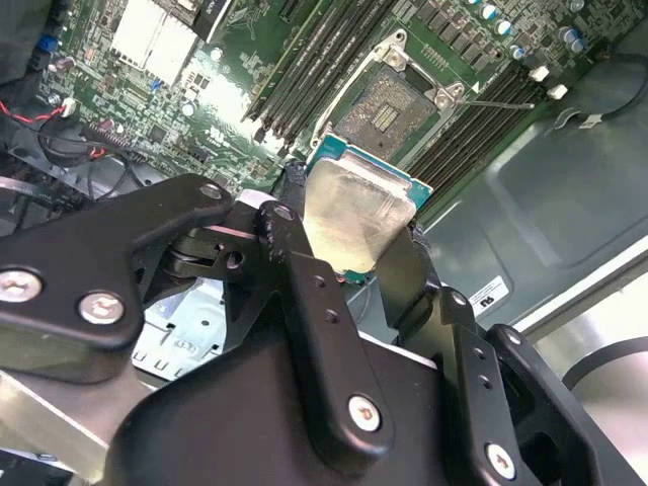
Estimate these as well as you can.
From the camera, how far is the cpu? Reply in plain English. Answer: Close to 14.4 cm.
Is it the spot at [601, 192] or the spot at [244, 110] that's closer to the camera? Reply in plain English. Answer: The nearer one is the spot at [601, 192].
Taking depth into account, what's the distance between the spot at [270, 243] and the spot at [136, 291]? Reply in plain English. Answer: I'd say 3.7 cm.
